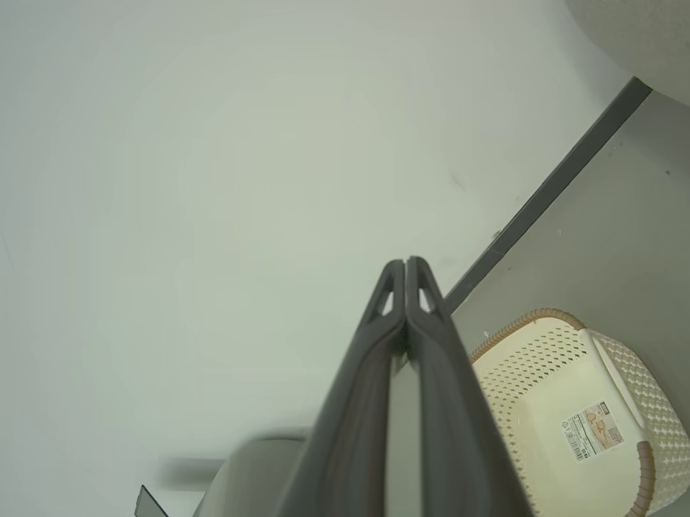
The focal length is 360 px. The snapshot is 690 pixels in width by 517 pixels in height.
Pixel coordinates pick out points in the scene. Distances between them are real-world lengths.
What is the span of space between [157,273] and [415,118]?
503 millimetres

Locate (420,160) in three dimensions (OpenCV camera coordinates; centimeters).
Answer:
(11.2, -14.7, 52.2)

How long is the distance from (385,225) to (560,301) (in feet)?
1.00

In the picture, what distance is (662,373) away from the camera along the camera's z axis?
36.2 cm

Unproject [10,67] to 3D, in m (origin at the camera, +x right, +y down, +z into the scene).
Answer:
(-0.366, -0.210, 0.409)

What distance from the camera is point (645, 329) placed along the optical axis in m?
0.39

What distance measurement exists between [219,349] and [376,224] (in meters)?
0.48

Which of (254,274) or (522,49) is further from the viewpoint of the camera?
(254,274)

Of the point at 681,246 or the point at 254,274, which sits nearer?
the point at 681,246

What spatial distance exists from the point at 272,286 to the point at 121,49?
1.379ft

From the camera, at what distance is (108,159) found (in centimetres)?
49.7

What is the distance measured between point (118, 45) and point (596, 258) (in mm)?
654

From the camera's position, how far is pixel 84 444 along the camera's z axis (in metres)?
1.12

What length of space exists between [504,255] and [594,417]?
315 mm

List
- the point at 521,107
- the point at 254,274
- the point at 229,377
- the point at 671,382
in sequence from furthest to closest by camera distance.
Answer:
the point at 229,377 → the point at 254,274 → the point at 521,107 → the point at 671,382

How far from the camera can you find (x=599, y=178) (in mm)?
497

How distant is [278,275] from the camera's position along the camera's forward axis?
0.68 m

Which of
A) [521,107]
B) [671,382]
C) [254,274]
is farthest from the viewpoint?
[254,274]

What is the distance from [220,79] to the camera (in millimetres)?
434

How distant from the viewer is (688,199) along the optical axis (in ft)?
1.23

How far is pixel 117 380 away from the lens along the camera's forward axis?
2.920ft

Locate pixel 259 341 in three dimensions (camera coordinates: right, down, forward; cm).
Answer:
(-18.8, 18.5, 82.3)

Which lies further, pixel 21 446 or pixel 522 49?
pixel 21 446
